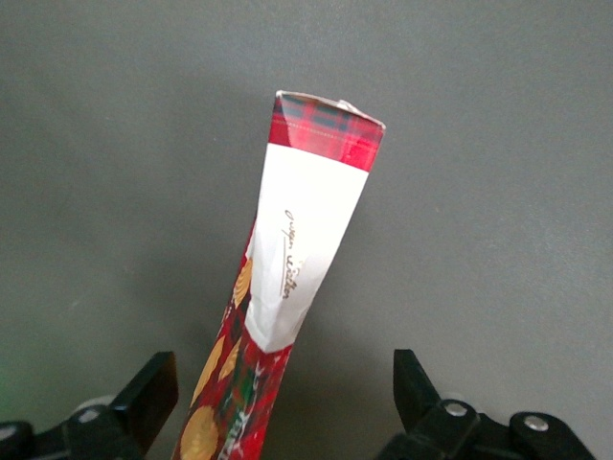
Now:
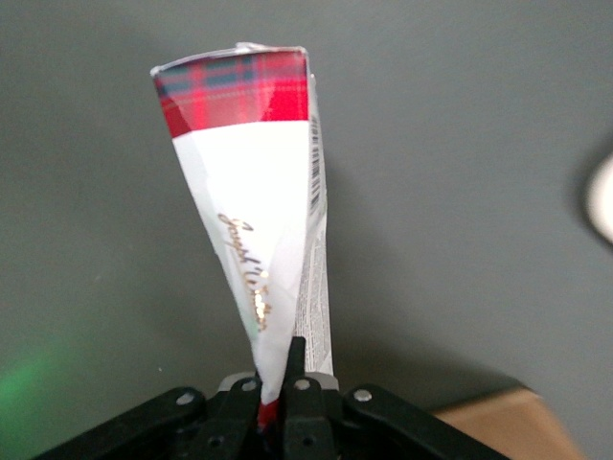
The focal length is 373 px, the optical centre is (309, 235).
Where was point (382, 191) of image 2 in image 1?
[439, 229]
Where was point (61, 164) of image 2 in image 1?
[50, 159]
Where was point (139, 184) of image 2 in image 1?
[151, 194]
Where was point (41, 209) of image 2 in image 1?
[12, 212]
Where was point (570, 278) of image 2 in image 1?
out of view
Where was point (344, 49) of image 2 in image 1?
[418, 69]
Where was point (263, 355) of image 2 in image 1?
moved
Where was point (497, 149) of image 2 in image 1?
[563, 195]
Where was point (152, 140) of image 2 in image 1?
[176, 143]
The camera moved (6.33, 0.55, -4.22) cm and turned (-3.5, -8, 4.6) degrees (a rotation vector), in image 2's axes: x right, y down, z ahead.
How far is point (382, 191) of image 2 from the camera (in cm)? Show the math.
Same point in image 1: (439, 229)
Lens distortion: small
With the camera's turn undone = (439, 229) rotated by (3.5, 8, -4.6) degrees = (499, 192)
Parallax in x = 499 - 382 = 117 px
Pixels from centre = 499 - 309 = 190 px
Depth = (focal length * move right - pixels from centre * move ahead) / parallax = (373 * 6.33 - 190 * (-4.22)) / 117 = (2361.09 - (-801.8)) / 117 = 3162.89 / 117 = 27.0 cm
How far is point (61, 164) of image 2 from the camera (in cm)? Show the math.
Same point in image 1: (50, 159)
Lens distortion: small
With the camera's turn undone = (50, 159) rotated by (3.5, 8, -4.6) degrees = (113, 160)
Parallax in x = 113 - 61 = 52 px
Pixels from centre = 113 - 309 = -196 px
Depth = (focal length * move right - pixels from centre * move ahead) / parallax = (373 * 6.33 - (-196) * (-4.22)) / 52 = (2361.09 - 827.12) / 52 = 1533.97 / 52 = 29.5 cm
